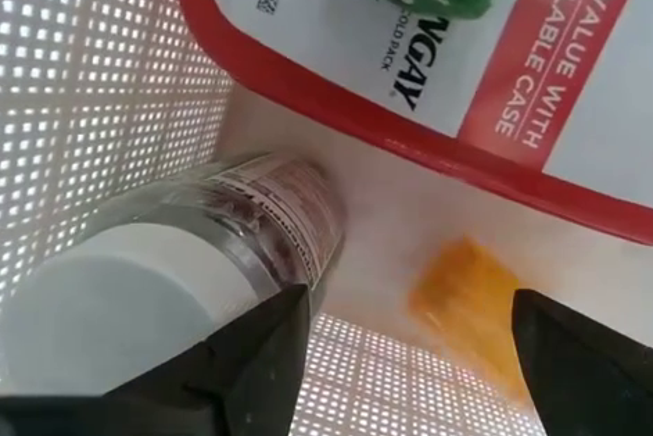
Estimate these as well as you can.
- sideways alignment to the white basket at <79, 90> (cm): 8.0 left
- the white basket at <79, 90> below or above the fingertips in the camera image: above
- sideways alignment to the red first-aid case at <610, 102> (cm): 3.9 right
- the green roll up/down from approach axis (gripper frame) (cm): 6.8 up
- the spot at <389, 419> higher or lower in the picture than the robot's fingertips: lower
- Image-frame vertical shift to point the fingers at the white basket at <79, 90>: up
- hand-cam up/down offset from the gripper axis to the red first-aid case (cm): 4.9 up
